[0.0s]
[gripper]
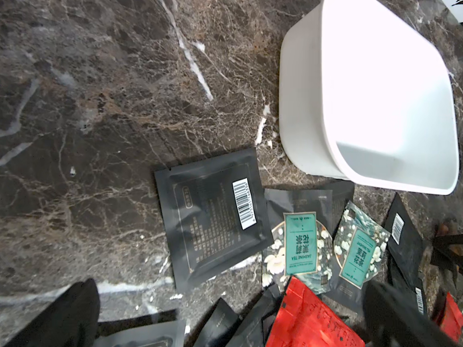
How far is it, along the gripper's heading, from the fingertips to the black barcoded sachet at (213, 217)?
Looks like 9.2 cm.
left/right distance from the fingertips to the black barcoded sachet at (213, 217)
1.8 cm left, roughly.
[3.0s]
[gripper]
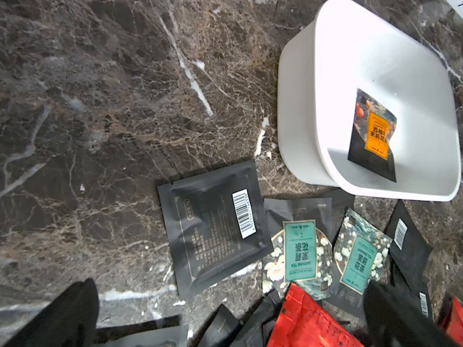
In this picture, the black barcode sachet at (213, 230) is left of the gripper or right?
left
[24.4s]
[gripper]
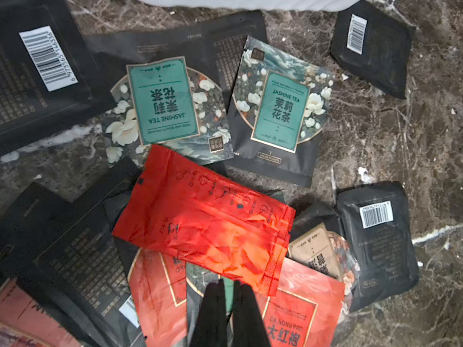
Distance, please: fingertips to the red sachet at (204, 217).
Estimated at 6.6 cm.
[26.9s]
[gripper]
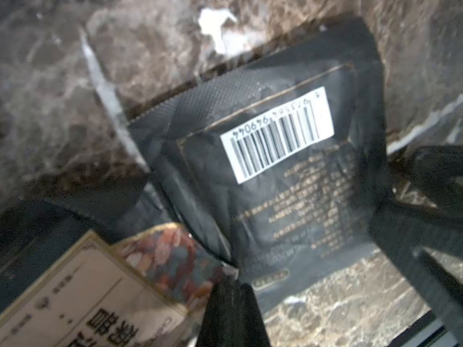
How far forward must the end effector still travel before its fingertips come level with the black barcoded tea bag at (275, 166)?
That'd be 0.7 cm.
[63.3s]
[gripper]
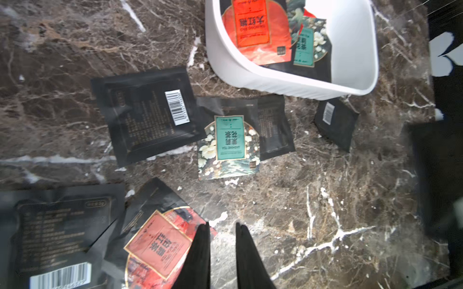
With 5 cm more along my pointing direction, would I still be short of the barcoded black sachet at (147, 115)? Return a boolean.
True
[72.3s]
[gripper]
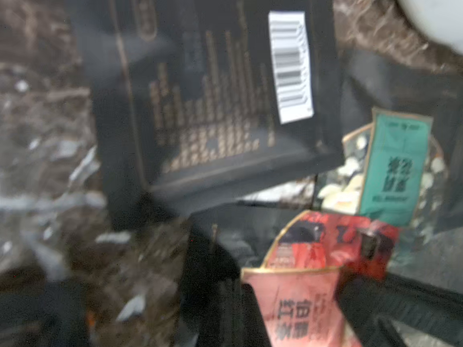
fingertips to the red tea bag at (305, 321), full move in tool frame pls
It's 2.5 cm right, 1.2 cm down and 0.1 cm back.
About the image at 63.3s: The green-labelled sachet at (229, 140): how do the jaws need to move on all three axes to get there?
0.2 cm right, 0.2 cm up and 10.9 cm forward in the gripper frame.
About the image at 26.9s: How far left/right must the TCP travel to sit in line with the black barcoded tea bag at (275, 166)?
Something like 1.1 cm right.
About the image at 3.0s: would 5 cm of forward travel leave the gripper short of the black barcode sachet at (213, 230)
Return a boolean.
True
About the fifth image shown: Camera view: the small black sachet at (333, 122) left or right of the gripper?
The answer is right.
